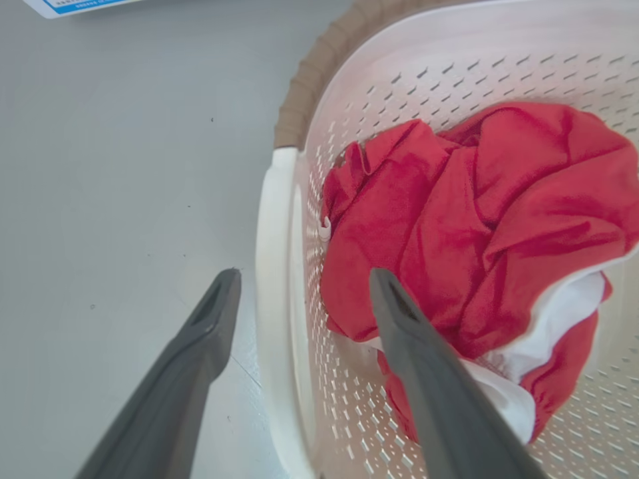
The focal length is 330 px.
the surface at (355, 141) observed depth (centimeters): 20.6
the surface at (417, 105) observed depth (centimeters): 18.9
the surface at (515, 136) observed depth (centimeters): 18.8
